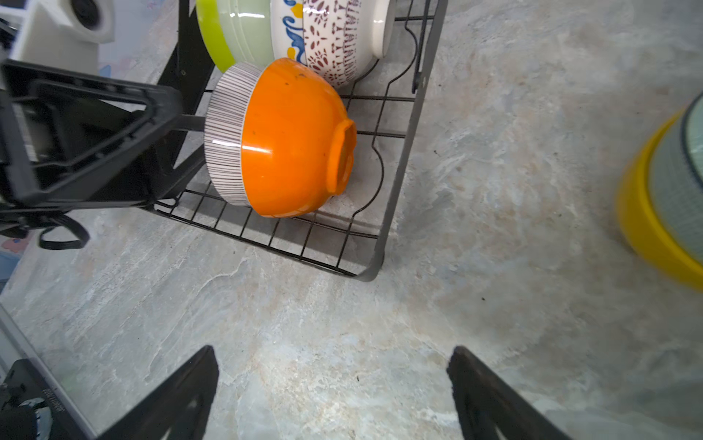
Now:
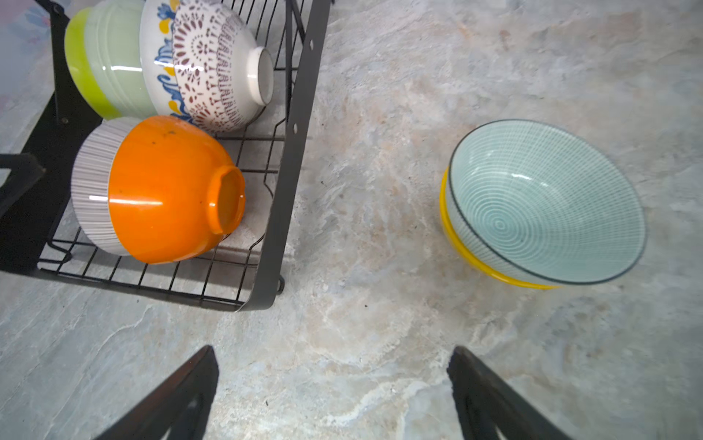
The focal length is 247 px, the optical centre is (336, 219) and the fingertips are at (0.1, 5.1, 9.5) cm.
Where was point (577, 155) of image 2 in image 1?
out of view
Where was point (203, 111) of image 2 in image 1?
[321, 60]
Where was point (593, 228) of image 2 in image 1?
out of view
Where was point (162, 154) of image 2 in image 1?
[293, 97]
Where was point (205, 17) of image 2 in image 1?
out of view
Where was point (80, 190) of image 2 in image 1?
[212, 131]
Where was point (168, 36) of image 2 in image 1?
out of view
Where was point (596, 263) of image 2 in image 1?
out of view
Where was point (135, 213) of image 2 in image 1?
[264, 158]
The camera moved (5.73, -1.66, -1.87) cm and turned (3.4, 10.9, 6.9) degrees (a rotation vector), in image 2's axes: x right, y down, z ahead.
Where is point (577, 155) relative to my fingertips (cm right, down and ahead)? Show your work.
Match in image 1: out of view, so can't triangulate
Depth by eye ≈ 17.5 cm
Right of the camera ≈ 17.2 cm
Down from the camera ≈ -4.3 cm
Offset = (right, down, depth) - fingertips = (17.2, -4.3, 17.5) - (0.1, 5.1, 9.5) = (17.1, -9.4, 8.0) cm
Between the fingers? no
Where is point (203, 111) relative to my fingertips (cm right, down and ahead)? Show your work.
Match in image 1: (321, 60)
Lens distortion: small
Corrected for the turn = (321, 60) rotated by (-3.4, -10.9, -6.9) degrees = (256, 80)
Parallax in x = 256 - 203 = 53 px
Pixels from centre = 256 - 336 = -80 px
Depth = (focal length × move right - pixels from centre × move ahead) / parallax = (247 × 5.73 - (-80) × (-1.87)) / 53 = (1415.31 - 149.6) / 53 = 1265.71 / 53 = 23.9 cm
Right of the camera ≈ -12.8 cm
Down from the camera ≈ -9.8 cm
Offset = (right, down, depth) - fingertips = (-12.8, -9.8, 23.9) - (0.1, 5.1, 9.5) = (-12.9, -14.9, 14.4) cm
Between the fingers? no
